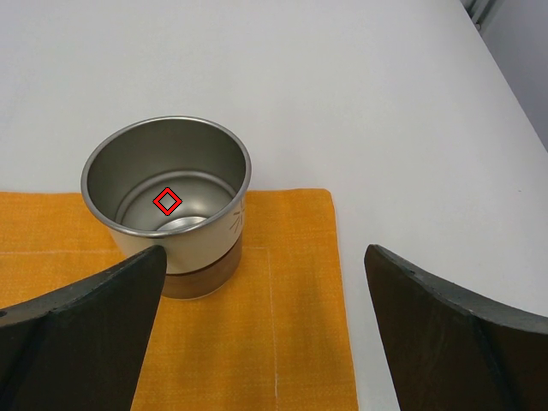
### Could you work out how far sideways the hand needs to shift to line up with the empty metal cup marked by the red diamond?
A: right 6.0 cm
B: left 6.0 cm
B: left 6.0 cm

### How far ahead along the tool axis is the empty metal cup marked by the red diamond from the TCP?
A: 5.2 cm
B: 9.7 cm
A: 5.2 cm

